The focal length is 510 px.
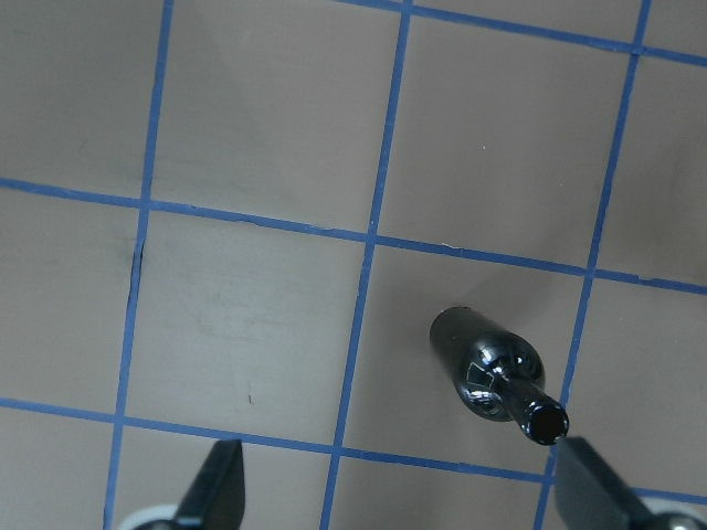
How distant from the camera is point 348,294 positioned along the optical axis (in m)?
0.548

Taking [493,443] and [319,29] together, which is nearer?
[319,29]

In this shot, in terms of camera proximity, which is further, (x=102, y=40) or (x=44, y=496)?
(x=44, y=496)

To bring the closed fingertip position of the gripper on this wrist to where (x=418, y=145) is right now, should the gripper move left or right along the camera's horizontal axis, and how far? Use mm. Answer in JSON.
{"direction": "right", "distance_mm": 51}

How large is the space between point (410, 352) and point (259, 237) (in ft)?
0.671

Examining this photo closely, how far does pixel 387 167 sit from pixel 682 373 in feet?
1.309

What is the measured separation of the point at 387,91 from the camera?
52.9 centimetres

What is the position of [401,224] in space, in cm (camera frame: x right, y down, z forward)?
(4.6, -4.2, 54.3)

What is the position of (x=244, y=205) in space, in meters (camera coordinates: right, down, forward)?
(-0.119, -0.061, 0.537)

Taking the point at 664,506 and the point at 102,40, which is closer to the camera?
the point at 102,40

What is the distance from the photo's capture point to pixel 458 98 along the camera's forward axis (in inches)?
20.93

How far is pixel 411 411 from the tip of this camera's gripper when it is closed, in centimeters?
41.8

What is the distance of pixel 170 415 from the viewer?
556 millimetres

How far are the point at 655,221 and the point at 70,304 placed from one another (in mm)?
632

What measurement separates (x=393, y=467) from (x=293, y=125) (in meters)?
0.387

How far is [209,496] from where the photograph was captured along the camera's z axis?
116 millimetres

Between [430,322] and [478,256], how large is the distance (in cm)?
8.8

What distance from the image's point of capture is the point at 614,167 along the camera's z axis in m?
0.542

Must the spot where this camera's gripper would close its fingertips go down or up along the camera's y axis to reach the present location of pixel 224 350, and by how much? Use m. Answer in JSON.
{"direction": "down", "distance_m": 0.035}

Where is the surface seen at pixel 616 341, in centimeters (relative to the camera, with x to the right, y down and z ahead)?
(28.4, 8.5, 56.0)

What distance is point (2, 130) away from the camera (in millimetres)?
524

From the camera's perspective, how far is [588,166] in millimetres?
541

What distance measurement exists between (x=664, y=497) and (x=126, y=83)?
742mm

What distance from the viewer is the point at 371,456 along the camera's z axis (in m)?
0.566

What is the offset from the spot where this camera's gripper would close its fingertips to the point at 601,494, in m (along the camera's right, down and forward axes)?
(0.044, -0.005, -0.043)
